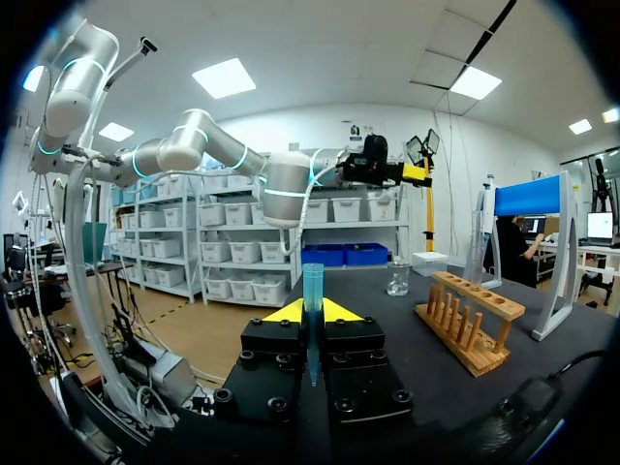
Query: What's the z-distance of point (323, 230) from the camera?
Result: About 100.3 inches from the camera.
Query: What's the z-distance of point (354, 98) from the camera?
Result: About 92.6 inches from the camera.
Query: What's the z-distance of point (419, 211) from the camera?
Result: About 94.2 inches from the camera.
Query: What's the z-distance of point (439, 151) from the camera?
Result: About 92.9 inches from the camera.
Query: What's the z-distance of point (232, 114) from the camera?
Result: About 103.4 inches from the camera.
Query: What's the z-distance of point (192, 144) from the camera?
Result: About 18.1 inches from the camera.
